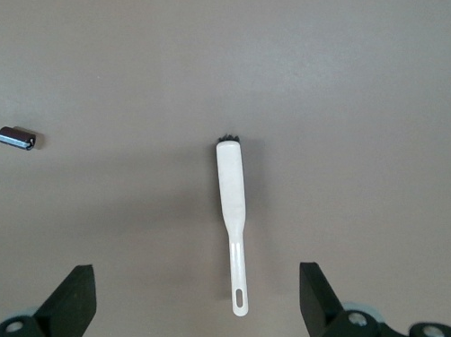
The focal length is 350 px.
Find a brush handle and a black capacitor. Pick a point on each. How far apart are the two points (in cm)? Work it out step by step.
Brush handle: pixel (237, 244), depth ~ 55.4 cm
Black capacitor: pixel (15, 137), depth ~ 59.6 cm
Difference across the image ~ 41.8 cm
Depth difference = 59.6 - 55.4 = 4.2 cm
Straight-line distance = sqrt(difference across the image**2 + depth difference**2) = sqrt(41.8**2 + 4.2**2) = 42.0 cm
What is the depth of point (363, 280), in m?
0.614
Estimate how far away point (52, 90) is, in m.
0.603
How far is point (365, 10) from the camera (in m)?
0.558
